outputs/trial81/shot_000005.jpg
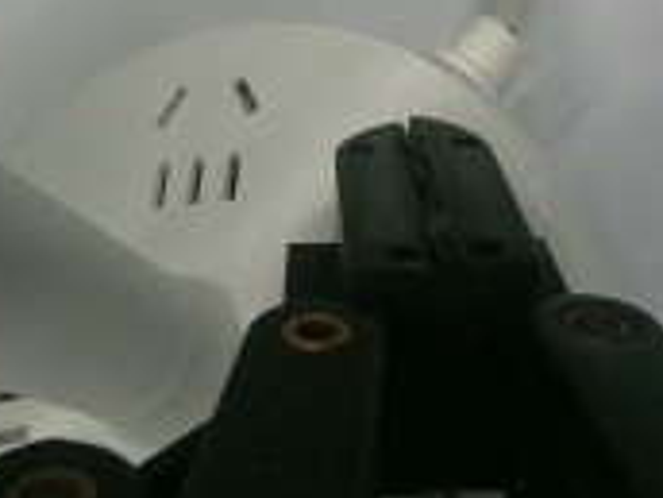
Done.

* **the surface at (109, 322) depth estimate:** 9.6 centimeters
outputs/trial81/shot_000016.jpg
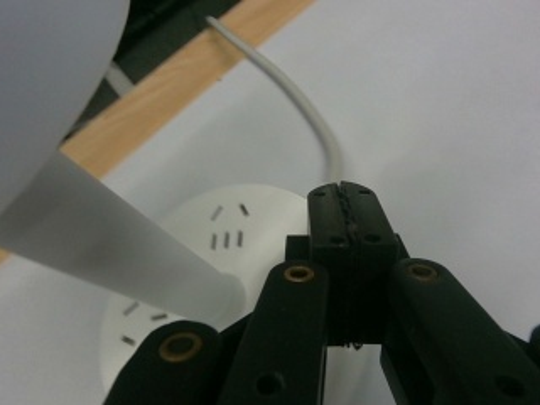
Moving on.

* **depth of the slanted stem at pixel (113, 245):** 9.3 centimeters
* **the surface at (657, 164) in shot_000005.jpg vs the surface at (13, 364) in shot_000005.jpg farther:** The surface at (657, 164) in shot_000005.jpg
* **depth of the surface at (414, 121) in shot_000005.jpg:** 10.5 centimeters
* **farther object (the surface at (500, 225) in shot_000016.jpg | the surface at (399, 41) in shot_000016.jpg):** The surface at (399, 41) in shot_000016.jpg
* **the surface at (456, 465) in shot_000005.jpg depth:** 8.3 centimeters
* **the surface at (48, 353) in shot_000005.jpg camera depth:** 9.1 centimeters
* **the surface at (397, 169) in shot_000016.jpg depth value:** 18.6 centimeters
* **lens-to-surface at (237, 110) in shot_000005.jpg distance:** 13.2 centimeters
